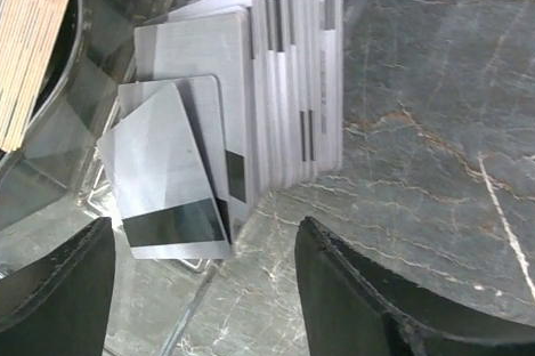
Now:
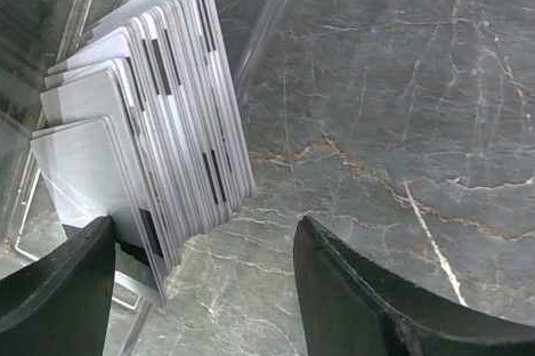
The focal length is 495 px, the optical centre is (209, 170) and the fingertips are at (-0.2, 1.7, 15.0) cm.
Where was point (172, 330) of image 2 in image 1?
[232, 292]
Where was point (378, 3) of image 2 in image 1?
out of view
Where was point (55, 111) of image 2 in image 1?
[149, 65]
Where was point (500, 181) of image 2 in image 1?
out of view
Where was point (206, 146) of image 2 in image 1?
[305, 105]
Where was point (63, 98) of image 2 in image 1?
[168, 44]
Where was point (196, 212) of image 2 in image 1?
[283, 168]
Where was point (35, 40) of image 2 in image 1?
out of view
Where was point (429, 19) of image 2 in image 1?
out of view
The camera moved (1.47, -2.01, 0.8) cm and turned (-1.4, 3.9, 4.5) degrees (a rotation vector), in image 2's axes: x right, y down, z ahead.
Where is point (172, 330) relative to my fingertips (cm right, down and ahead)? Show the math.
Same point in image 1: (232, 292)
Lens distortion: small
With the camera's turn undone = (232, 292) rotated by (1.4, -3.9, -4.5) degrees = (207, 278)
Disparity in y = 278 - 330 = -52 px
Pixels from centre = 278 - 170 = 108 px
Depth = (focal length × move down - pixels from centre × move ahead) / disparity = (495 × (-2.01) - 108 × 0.8) / (-52) = (-994.95 - 86.4) / (-52) = -1081.35 / (-52) = 20.8 cm
Right of the camera = (x - centre x) × depth / focal length = (172 - 209) × 20.8 / 495 = -1.6 cm
Down from the camera = (y - centre y) × depth / focal length = (330 - 170) × 20.8 / 495 = 6.7 cm
From the fingertips = (right, down, depth) - fingertips = (-1.6, 6.7, 20.8) - (-0.2, 1.7, 15.0) = (-1.4, 5.0, 5.8) cm
Between the fingers? no
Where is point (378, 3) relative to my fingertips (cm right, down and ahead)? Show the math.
Same point in image 1: out of view, so can't triangulate
Estimated depth ≈ 15.8 cm
Right of the camera = (x - centre x) × depth / focal length = (378 - 209) × 15.8 / 495 = 5.4 cm
Down from the camera = (y - centre y) × depth / focal length = (3 - 170) × 15.8 / 495 = -5.3 cm
From the fingertips = (right, down, depth) - fingertips = (5.4, -5.3, 15.8) - (-0.2, 1.7, 15.0) = (5.6, -7.0, 0.8) cm
Between the fingers? no
